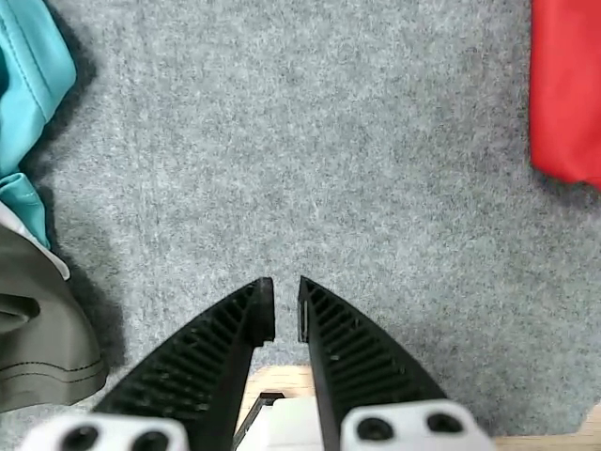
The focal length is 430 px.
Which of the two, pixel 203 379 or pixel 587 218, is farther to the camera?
pixel 587 218

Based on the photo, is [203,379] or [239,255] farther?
[239,255]

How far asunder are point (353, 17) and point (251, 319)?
0.601ft

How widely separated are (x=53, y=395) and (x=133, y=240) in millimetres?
97

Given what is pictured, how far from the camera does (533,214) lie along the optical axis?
238 millimetres

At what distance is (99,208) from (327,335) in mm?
195

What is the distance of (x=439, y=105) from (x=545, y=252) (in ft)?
0.332

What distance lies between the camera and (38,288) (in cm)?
21.6

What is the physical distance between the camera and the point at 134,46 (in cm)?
24.0

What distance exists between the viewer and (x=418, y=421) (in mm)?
74

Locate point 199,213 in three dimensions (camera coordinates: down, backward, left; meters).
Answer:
(-0.005, -0.249, 0.053)

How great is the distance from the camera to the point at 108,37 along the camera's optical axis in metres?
0.240

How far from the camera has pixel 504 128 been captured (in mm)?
234

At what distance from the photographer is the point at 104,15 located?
0.782 feet

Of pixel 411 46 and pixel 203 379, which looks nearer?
pixel 203 379

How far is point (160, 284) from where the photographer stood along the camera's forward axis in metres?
0.256

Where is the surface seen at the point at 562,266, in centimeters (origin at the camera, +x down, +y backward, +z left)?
(2.5, -24.0, -15.3)

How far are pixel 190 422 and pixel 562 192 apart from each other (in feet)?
0.774

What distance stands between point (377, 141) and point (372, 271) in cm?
7.4

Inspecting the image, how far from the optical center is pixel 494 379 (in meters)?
0.249

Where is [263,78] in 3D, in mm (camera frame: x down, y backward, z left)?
(-80, -238, 15)
